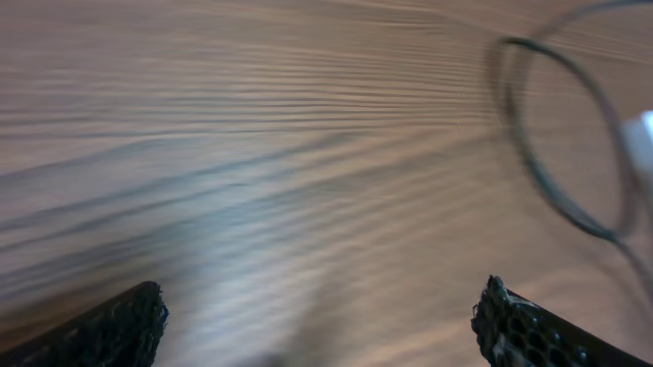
the point at (x=287, y=227) z distance from camera	17 cm
closer: the point at (x=258, y=292) or the point at (x=402, y=275)	the point at (x=258, y=292)
larger camera distance the point at (x=445, y=33) or the point at (x=285, y=153)	the point at (x=445, y=33)
